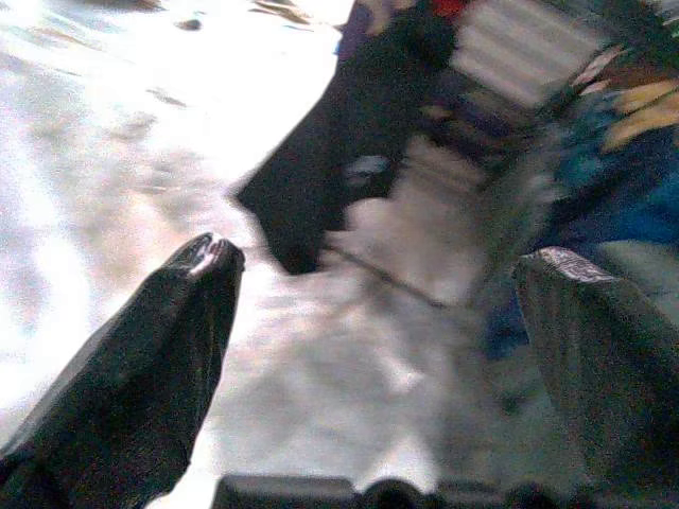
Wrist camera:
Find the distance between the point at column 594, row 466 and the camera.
Approx. 73 mm.
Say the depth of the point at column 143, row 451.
Approx. 62 mm.
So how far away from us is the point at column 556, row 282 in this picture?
Approx. 85 mm.
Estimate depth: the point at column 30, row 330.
Approx. 817 mm.
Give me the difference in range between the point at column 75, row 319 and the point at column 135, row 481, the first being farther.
Approx. 795 mm.
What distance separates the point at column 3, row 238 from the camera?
Approx. 903 mm.
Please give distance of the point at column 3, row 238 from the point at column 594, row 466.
Approx. 1124 mm.
